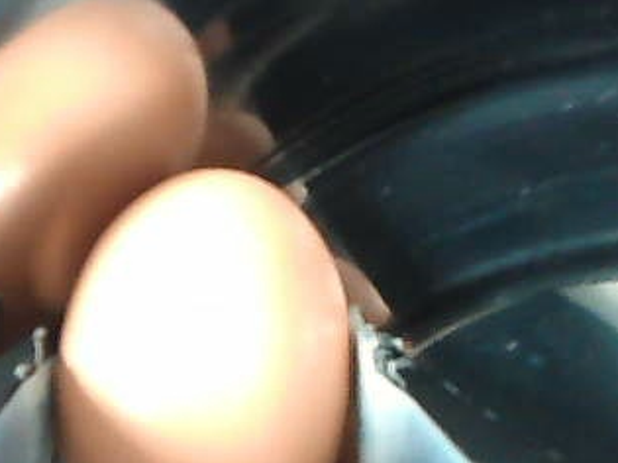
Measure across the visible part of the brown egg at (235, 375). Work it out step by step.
True span ~ 3.7 cm
Edge pixels: (57, 375), (348, 375)
Span in pixels = 348 - 57 = 291 px
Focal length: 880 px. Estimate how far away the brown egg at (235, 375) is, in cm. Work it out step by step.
Depth = focal length * true span / span in pixels = 880 * 3.7 / 291 = 11.2 cm
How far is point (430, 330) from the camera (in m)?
0.165
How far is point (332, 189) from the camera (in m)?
0.148
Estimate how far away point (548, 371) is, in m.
0.161
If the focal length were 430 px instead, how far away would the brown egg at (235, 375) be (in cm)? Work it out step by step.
Depth = focal length * true span / span in pixels = 430 * 3.7 / 291 = 5.5 cm
